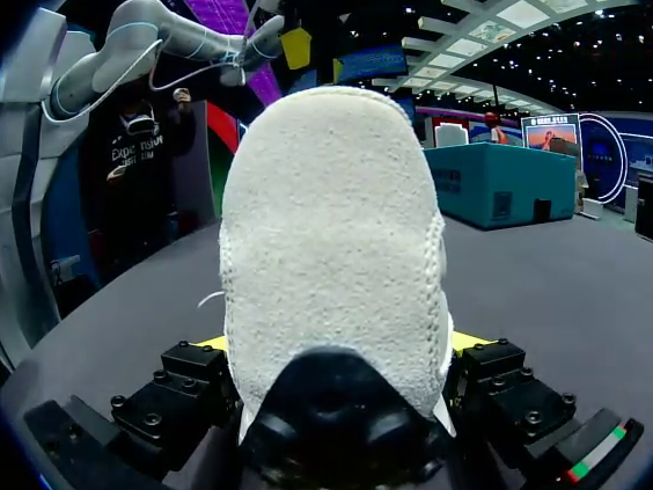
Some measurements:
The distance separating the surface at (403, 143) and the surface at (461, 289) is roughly 17 cm.
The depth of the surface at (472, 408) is 5 cm.
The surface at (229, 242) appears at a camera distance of 6 cm.
